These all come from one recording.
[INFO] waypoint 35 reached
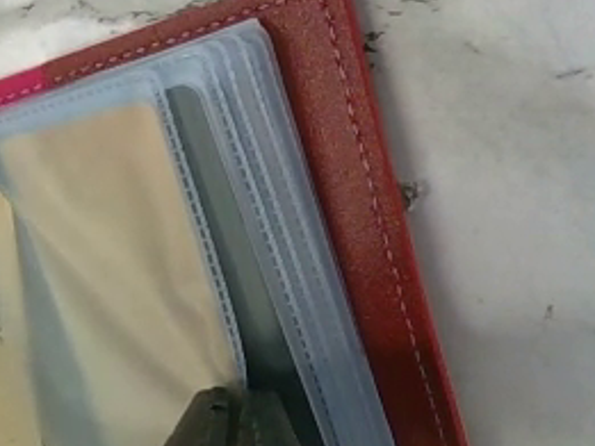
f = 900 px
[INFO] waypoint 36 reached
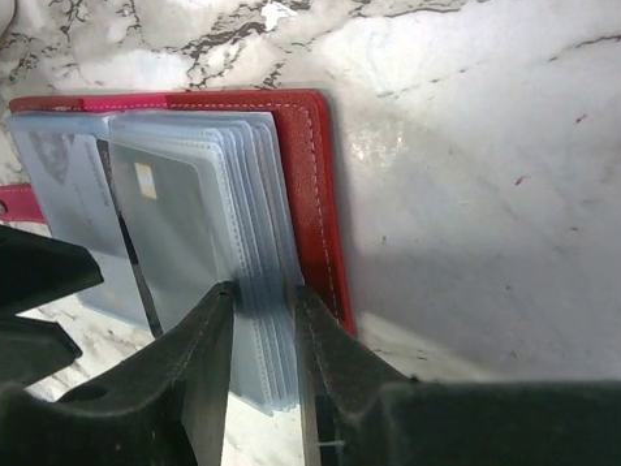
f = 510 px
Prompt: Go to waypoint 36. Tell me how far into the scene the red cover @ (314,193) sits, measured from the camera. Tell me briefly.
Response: Estimated at 13.4 centimetres.

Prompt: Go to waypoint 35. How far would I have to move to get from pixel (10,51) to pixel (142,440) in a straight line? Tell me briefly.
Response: ~7.5 centimetres

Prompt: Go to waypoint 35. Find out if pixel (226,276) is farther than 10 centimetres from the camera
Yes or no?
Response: Yes

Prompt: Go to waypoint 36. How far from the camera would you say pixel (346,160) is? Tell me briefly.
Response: 13.0 centimetres or so.

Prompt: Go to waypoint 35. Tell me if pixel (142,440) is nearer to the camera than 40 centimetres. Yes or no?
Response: Yes

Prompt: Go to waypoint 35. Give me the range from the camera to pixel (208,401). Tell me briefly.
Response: Maybe 13.7 centimetres.

